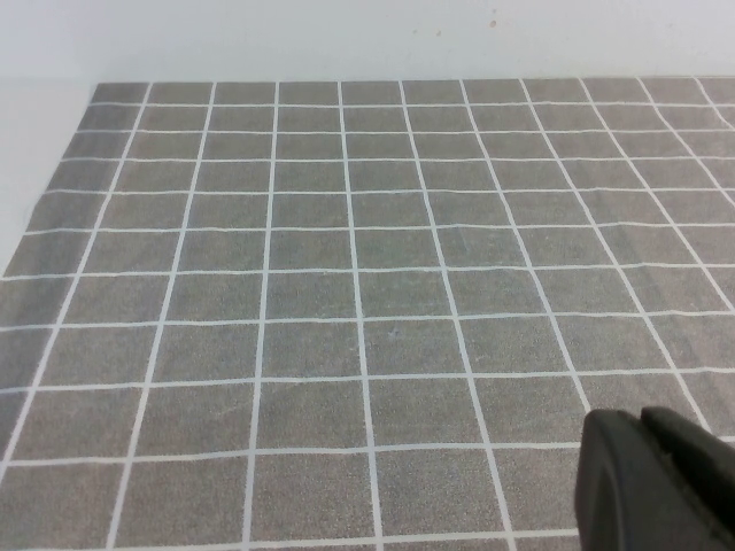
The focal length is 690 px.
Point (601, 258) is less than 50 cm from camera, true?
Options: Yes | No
Yes
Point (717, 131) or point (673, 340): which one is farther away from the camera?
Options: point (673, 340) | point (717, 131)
point (717, 131)
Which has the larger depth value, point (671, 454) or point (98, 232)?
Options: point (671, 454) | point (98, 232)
point (98, 232)
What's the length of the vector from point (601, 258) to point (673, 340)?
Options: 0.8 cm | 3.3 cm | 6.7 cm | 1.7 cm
6.7 cm
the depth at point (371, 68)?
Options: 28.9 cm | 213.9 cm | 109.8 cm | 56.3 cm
56.3 cm
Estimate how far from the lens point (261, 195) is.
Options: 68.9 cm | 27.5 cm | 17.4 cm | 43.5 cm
43.5 cm
